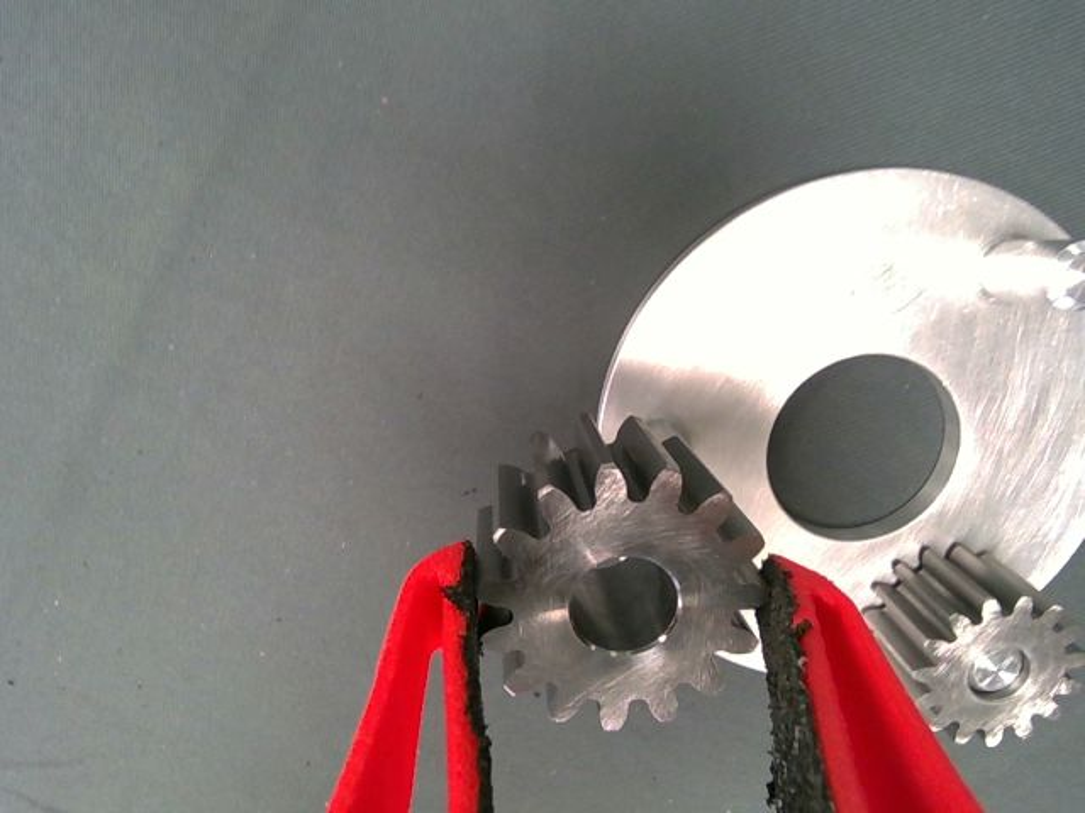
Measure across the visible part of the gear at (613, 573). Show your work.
Real span ≈ 3.8 cm
Opposite edges: (484, 573), (756, 573)
Span in pixels = 756 - 484 = 272 px
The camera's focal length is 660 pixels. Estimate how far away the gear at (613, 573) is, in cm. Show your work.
Depth = focal length × real span / span in pixels = 660 × 3.8 / 272 = 9.2 cm
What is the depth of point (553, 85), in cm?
14.5
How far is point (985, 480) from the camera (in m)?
0.16
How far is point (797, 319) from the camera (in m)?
0.15
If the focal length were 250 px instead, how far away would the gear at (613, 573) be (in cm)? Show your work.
Depth = focal length × real span / span in pixels = 250 × 3.8 / 272 = 3.5 cm
